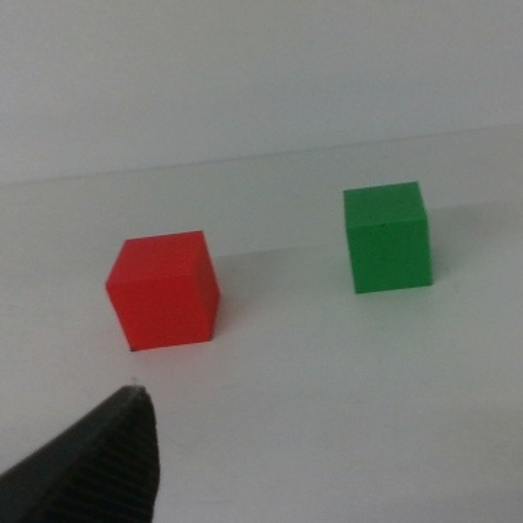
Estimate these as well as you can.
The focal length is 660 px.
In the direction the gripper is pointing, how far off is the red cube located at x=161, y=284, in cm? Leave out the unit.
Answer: 24.3
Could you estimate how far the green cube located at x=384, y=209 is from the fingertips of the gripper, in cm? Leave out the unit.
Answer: 28.6
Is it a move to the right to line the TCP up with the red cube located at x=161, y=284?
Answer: No
